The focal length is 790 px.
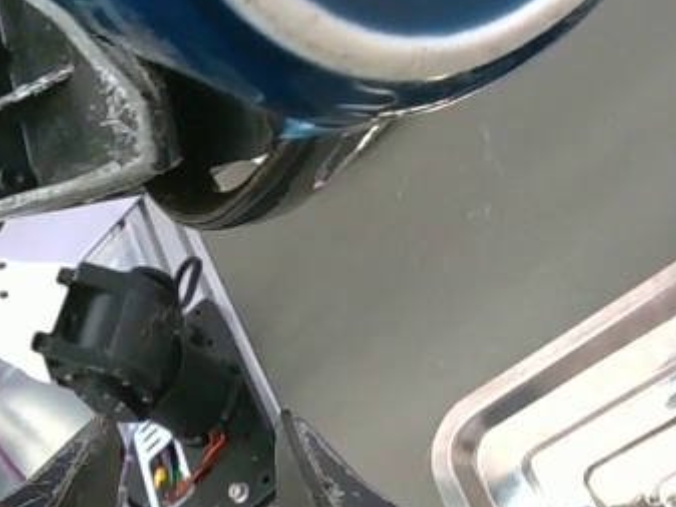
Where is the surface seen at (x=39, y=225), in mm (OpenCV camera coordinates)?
(-305, -30, 777)

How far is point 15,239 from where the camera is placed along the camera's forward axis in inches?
30.48

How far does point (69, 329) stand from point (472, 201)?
0.268 m

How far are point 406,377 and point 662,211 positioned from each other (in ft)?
0.542

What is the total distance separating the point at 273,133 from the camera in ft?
0.473

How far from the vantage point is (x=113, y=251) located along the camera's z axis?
79.3 centimetres

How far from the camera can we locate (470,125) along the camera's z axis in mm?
565

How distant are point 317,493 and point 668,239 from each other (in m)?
0.372

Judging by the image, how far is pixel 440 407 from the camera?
45.9cm

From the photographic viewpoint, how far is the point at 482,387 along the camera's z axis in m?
0.445

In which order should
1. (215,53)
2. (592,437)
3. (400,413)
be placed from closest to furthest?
(215,53)
(592,437)
(400,413)

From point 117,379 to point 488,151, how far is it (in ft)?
0.925

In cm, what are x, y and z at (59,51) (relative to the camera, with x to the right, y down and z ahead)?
(-5.6, -4.1, 15.4)

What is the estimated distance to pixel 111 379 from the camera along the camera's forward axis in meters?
0.462

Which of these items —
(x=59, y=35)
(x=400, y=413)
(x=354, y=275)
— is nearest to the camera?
(x=59, y=35)

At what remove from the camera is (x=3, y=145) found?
0.179m

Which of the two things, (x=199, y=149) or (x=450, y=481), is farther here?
(x=450, y=481)

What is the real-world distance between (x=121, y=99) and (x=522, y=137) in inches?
16.73

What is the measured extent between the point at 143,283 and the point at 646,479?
0.297 metres

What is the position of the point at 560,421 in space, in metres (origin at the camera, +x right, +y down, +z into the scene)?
(0.111, 0.086, 0.410)

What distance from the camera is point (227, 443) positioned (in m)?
0.534

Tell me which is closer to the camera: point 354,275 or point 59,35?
point 59,35

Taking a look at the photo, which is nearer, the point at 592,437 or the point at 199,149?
the point at 199,149
